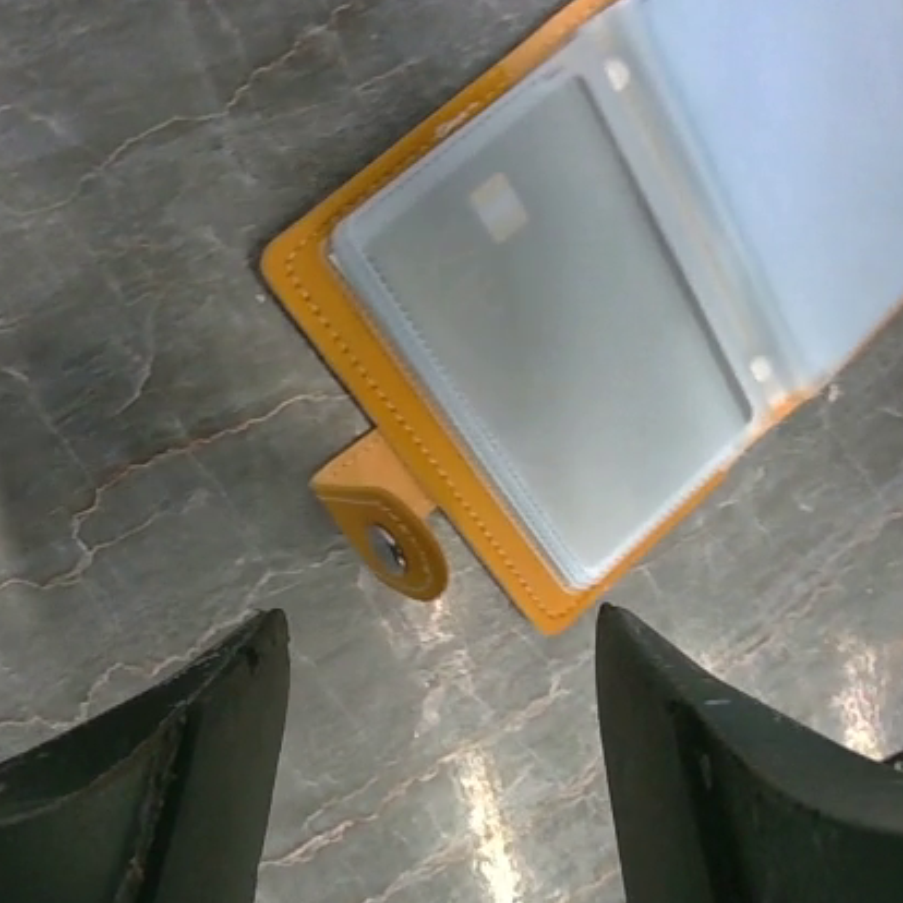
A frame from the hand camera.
Operator: In gripper-forward terms, how far away is the card holder at <620, 258> from the tips?
Robot: 7.0 centimeters.
Operator: How much left-right adjustment before the fingers are lined up with the card holder at <620, 258>?
Robot: 3.6 centimeters right.
